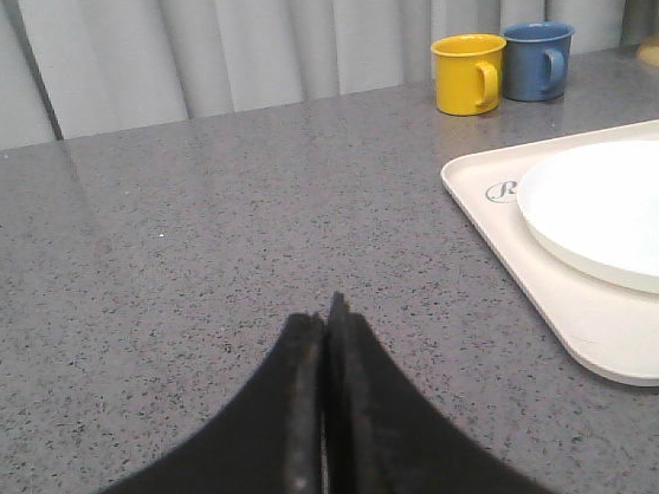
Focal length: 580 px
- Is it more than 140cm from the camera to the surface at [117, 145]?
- No
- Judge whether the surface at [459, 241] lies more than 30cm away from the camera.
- Yes
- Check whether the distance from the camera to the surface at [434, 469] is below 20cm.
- Yes
